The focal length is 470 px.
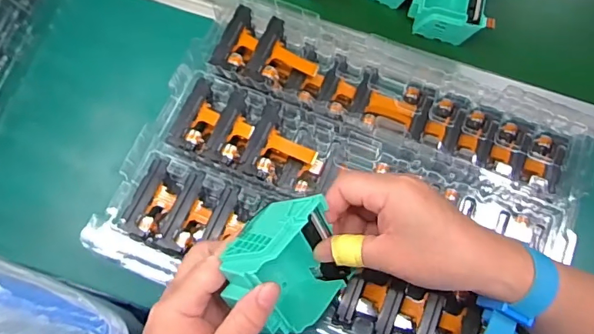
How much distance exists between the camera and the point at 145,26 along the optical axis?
553 millimetres

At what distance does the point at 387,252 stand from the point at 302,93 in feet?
0.71

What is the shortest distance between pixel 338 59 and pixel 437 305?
249 millimetres

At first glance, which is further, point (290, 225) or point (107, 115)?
point (107, 115)

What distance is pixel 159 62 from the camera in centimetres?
54.4

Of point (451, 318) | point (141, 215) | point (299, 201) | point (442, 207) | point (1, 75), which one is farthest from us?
point (1, 75)

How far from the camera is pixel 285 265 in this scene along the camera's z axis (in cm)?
33.2

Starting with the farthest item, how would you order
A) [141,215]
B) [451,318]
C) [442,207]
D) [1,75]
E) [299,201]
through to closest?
[1,75] > [141,215] > [451,318] > [299,201] > [442,207]

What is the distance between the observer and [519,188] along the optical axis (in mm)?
400

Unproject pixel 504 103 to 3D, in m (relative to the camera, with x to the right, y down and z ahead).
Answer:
(0.198, -0.061, 0.423)

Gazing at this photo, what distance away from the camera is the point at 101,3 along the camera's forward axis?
56.0cm

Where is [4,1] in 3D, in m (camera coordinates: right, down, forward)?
(-0.280, -0.159, 0.505)

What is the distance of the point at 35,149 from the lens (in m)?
0.52

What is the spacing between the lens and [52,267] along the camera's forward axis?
1.596ft

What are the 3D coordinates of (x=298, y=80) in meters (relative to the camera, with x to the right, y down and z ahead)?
(0.004, -0.084, 0.464)

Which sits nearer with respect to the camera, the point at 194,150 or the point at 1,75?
the point at 194,150

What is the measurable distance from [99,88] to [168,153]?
172 mm

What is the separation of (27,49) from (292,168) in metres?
0.32

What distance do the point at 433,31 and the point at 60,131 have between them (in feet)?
1.34

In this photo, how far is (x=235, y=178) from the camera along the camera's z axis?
0.41 meters

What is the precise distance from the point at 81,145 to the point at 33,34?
0.426 ft

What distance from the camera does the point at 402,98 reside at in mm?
451
